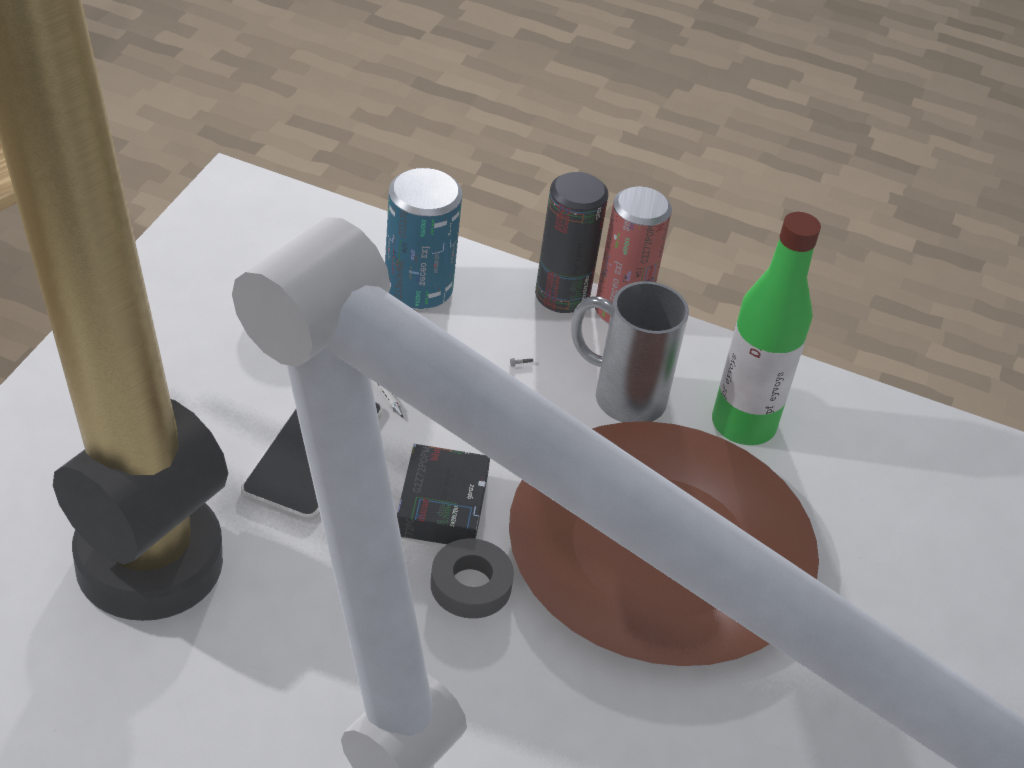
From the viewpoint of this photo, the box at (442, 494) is 1.33 meters away.
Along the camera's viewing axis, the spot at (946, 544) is 1.38 meters out.
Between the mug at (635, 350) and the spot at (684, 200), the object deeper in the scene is the spot at (684, 200).
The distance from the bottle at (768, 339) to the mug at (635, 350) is 0.11 meters.
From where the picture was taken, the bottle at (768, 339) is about 1.34 meters away.
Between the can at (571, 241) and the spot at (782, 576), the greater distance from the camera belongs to the can at (571, 241).
